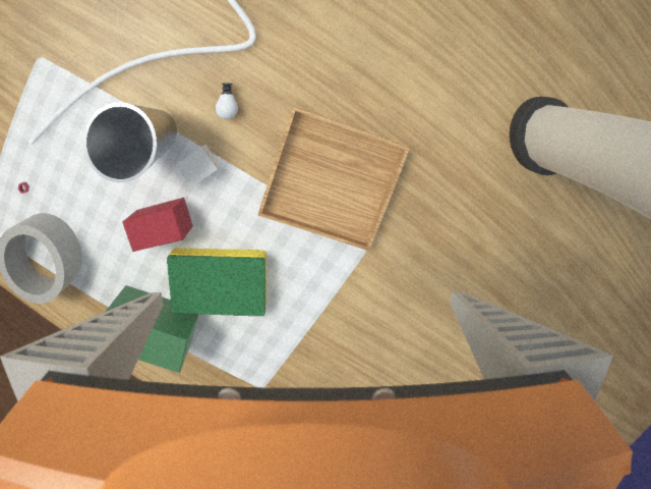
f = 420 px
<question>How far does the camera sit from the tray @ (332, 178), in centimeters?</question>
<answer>44.0 cm</answer>
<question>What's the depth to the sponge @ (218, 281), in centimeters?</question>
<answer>44.3 cm</answer>
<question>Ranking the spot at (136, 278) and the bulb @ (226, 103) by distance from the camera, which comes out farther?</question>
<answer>The spot at (136, 278)</answer>
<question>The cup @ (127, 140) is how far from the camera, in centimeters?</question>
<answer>38.5 cm</answer>
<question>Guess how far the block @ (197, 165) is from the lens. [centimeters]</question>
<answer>40.5 cm</answer>
